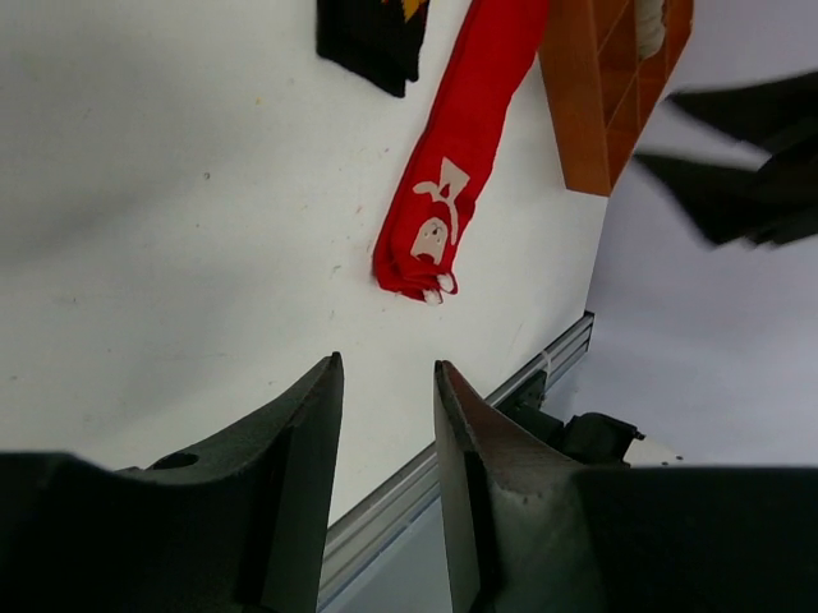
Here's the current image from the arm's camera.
Considering only the vertical axis of the image, is the red sock at (447,171) down or up from the wooden tray at (594,28)?
[1] up
[2] down
2
Would the wooden tray at (594,28) have to shift to the right or to the left to be centred horizontally in the shot?
[1] right
[2] left
2
Horizontally, is the red sock at (447,171) to the left or right of the gripper in the frame?
[1] left
[2] right
2
